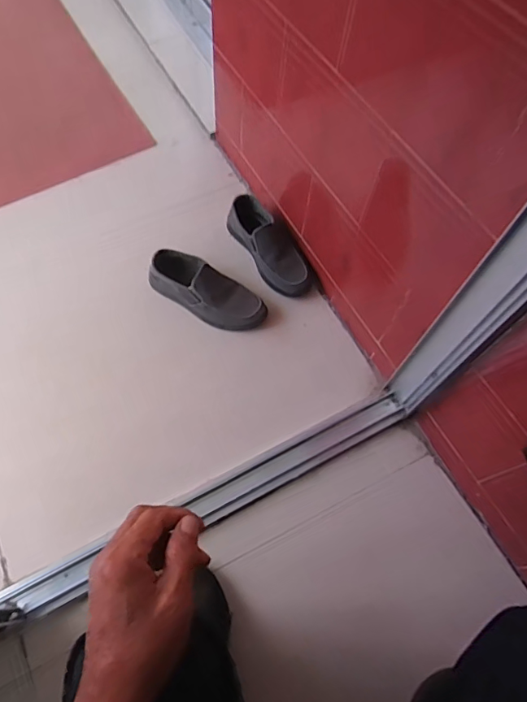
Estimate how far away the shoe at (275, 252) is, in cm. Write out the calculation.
Opposite edges: (235, 198), (304, 295)
Real size parallel to the image plane ≈ 27.6 cm
Apparent size = sqrt((304 - 235)^2 + (295 - 198)^2) = 119 px
Focal length ≈ 470 px
Distance from the camera = focal length * real size / apparent size = 470 * 27.6 / 119 = 109.0 cm
